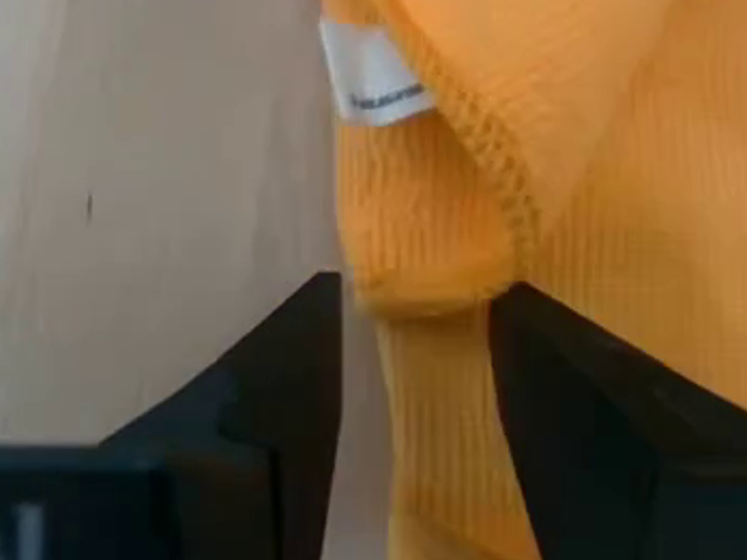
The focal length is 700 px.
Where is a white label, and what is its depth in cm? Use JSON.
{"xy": [376, 91], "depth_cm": 10.6}
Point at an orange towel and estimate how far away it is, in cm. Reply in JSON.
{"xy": [417, 282], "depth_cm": 10.4}
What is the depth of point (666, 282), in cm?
11.5
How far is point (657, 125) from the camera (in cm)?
12.2
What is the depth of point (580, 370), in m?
0.077
